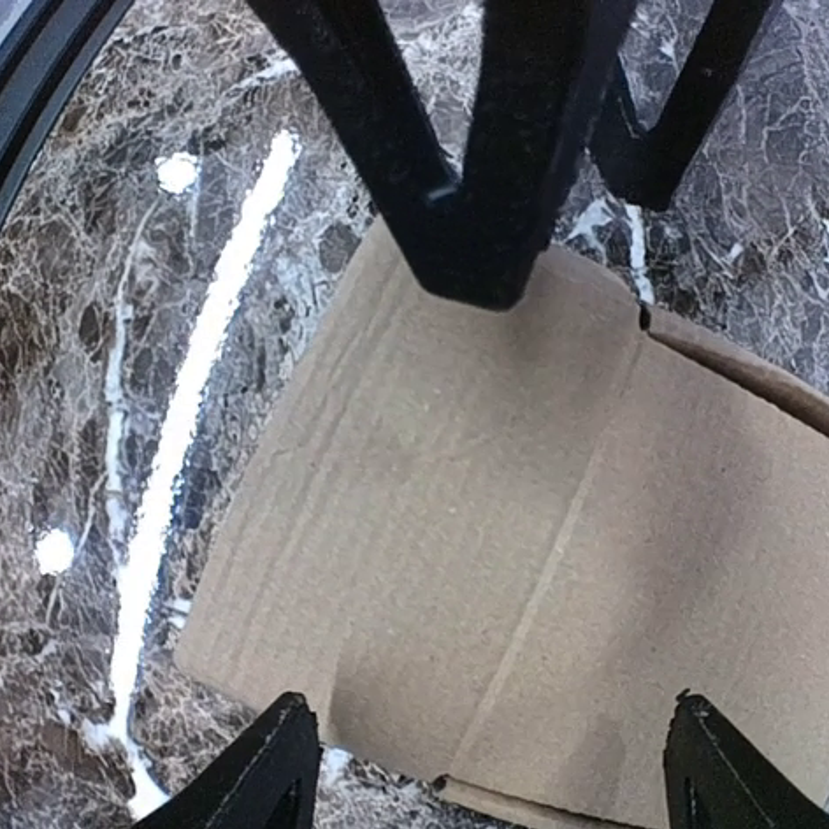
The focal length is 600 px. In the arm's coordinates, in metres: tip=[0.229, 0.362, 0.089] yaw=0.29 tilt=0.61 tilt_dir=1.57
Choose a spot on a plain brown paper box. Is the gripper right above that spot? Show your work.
Plain brown paper box: at (538, 519)
Going straight down, the gripper lands at: (480, 700)
Offset right in the picture ≈ 0.012 m
Offset up in the picture ≈ 0.035 m
Picture right, in the arm's axes = (cos(yaw), sin(yaw)) = (cos(0.29), sin(0.29)) = (0.958, 0.286)
Picture up, in the arm's axes = (-sin(yaw), cos(yaw)) = (-0.286, 0.958)
Move = offset right × picture right + offset up × picture up = 0.012 × (0.958, 0.286) + 0.035 × (-0.286, 0.958) = (0.001, 0.037) m
Target = tip + move = (0.229, 0.362) + (0.001, 0.037) = (0.230, 0.399) m
Distance to move = √(0.001² + 0.037²) = 0.037 m
Lined up (within 0.02 m)? 0.037 ≥ 0.02, so no
